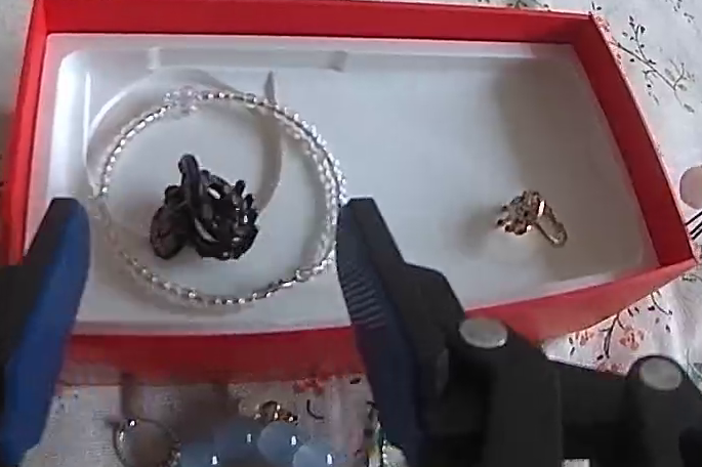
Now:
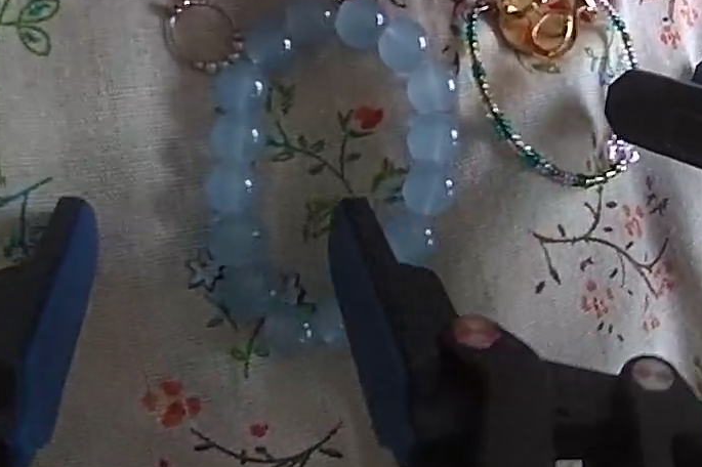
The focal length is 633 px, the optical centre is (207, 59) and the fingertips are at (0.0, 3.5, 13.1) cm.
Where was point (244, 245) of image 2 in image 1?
out of view
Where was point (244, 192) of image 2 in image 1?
out of view
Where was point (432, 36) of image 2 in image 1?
[344, 445]
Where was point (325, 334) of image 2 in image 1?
out of view
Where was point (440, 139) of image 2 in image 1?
out of view
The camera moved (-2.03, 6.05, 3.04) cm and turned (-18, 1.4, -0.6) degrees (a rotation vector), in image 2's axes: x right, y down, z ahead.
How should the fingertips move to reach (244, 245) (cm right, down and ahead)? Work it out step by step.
Match in image 1: out of view, so can't triangulate
Depth by eye ≈ 12.6 cm
Right of the camera = (x - centre x) · depth / focal length = (244 - 207) · 12.6 / 633 = 0.7 cm
Down from the camera = (y - centre y) · depth / focal length = (245 - 59) · 12.6 / 633 = 3.7 cm
Offset = (right, down, depth) - fingertips = (0.7, 3.7, 12.6) - (0.0, 3.5, 13.1) = (0.7, 0.2, -0.5) cm
Between the fingers? yes
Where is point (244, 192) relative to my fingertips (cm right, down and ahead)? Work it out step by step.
Match in image 1: out of view, so can't triangulate
Depth by eye ≈ 13.0 cm
Right of the camera = (x - centre x) · depth / focal length = (244 - 207) · 13.0 / 633 = 0.8 cm
Down from the camera = (y - centre y) · depth / focal length = (192 - 59) · 13.0 / 633 = 2.7 cm
Offset = (right, down, depth) - fingertips = (0.8, 2.7, 13.0) - (0.0, 3.5, 13.1) = (0.8, -0.8, -0.1) cm
Between the fingers? yes
